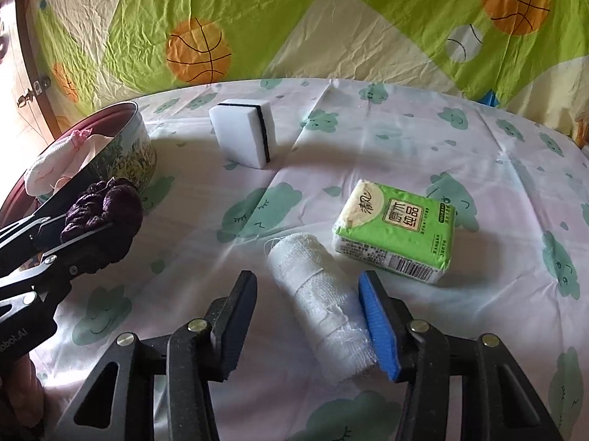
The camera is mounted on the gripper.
Does the white gauze roll located at x=325, y=302 measure less than 0.07 m from side to side?

yes

Compute the depth of the white gauze roll located at x=325, y=302 in camera coordinates. Reply in plain English.

The white gauze roll located at x=325, y=302 sits 0.103 m from the camera.

Can you tell how far the green tissue pack located at x=393, y=232 is from the camera? Reply in plain English.

From the viewpoint of this photo, the green tissue pack located at x=393, y=232 is 0.130 m away.

